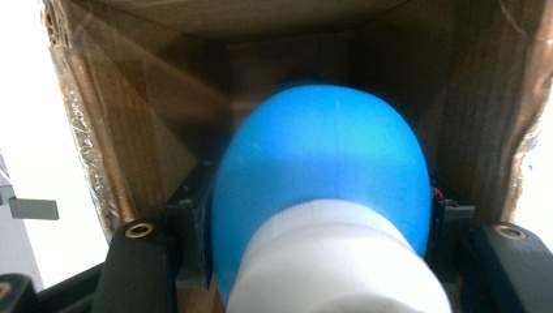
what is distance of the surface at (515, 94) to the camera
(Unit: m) About 0.062 m from the camera.
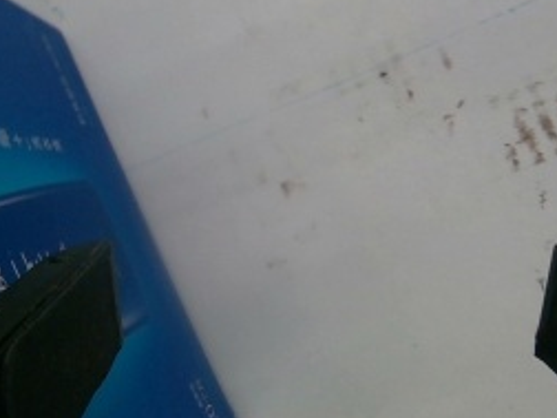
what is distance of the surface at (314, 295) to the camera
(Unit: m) About 0.261 m from the camera.
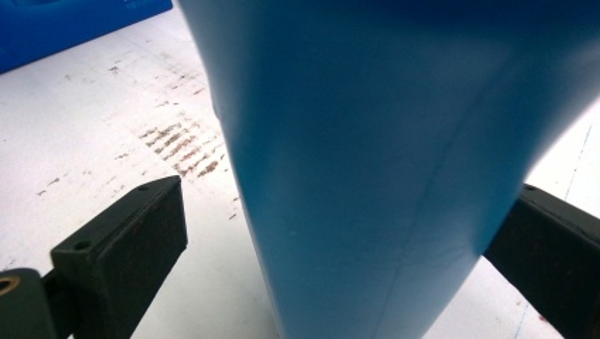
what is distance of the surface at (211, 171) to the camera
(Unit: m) About 0.211 m from the camera.
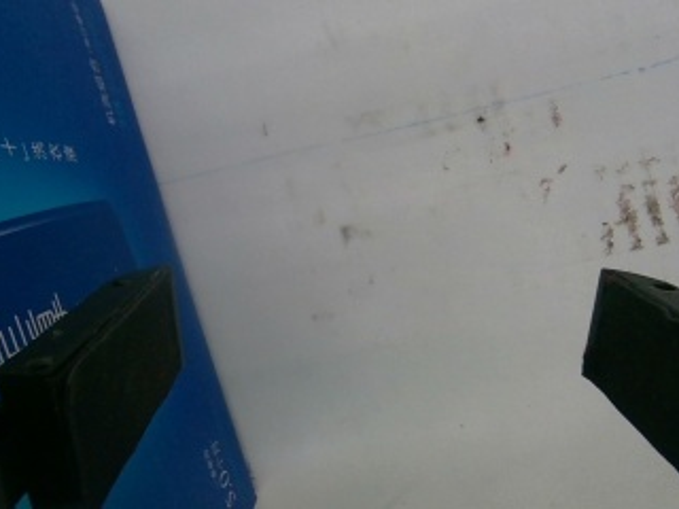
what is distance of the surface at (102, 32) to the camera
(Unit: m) About 0.191 m from the camera.
